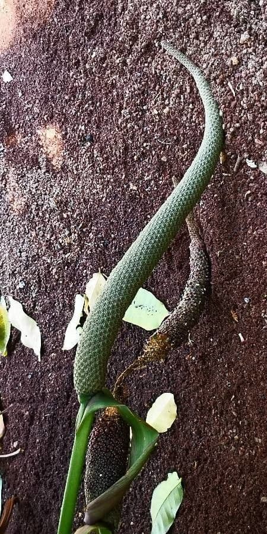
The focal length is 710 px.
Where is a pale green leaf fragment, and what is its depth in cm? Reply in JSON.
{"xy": [25, 327], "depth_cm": 52.0}
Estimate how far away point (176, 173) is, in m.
0.51
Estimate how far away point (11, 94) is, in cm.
56.4
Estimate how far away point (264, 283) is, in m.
0.47
